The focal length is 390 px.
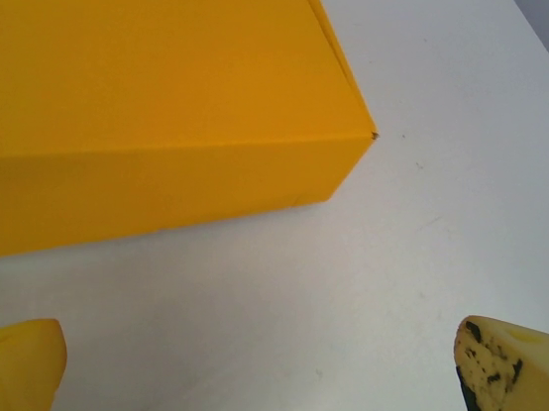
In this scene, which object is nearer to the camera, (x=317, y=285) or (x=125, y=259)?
(x=125, y=259)

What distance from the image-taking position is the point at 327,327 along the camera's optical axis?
0.167m

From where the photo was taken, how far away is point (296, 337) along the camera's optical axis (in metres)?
0.157

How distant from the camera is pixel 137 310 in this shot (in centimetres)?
12.9

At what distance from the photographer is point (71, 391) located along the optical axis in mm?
111

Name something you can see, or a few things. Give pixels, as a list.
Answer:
- box [139,85]

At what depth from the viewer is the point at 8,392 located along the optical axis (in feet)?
0.249

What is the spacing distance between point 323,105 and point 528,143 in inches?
11.63

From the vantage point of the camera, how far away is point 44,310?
0.114m

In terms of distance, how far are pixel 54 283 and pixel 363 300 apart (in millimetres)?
129

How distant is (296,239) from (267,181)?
42 mm

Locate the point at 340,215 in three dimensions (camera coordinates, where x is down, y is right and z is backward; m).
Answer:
(0.005, 0.033, -0.195)

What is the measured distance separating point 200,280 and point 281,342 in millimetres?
40

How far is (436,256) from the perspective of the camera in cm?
22.4

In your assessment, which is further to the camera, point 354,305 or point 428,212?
point 428,212

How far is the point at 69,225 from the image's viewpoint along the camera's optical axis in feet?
0.375

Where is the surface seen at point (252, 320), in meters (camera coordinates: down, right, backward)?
(0.044, -0.009, -0.150)

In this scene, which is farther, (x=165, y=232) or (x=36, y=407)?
(x=165, y=232)
